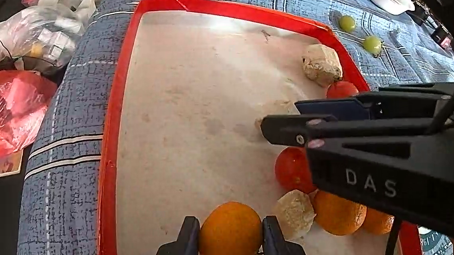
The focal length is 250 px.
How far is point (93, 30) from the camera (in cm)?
18.4
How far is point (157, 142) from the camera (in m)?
0.154
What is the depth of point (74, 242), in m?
0.117
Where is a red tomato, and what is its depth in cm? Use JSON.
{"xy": [338, 89], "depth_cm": 18.8}
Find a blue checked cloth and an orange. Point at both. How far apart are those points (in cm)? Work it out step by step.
Blue checked cloth: at (58, 215), depth ≈ 11.9 cm
Orange: at (229, 242), depth ≈ 10.6 cm
Offset in the image plane ≈ 10.3 cm
Depth offset = 11.9 − 10.6 = 1.3 cm
Distance = √(offset in the image plane² + depth offset²) = √(10.3² + 1.3²) = 10.4 cm
